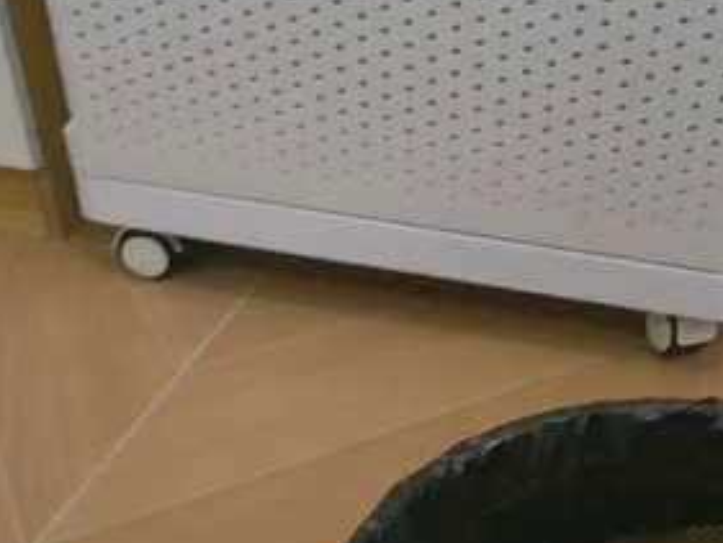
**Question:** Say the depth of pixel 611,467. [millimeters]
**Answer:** Approximately 355 millimeters

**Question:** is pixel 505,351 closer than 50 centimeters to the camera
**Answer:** Nope

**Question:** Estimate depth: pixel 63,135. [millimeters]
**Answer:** Approximately 969 millimeters

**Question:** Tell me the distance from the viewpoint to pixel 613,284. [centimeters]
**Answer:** Approximately 78 centimeters

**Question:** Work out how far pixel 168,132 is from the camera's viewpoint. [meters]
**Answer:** Approximately 0.85 meters

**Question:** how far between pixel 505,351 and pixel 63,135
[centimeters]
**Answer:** Approximately 44 centimeters

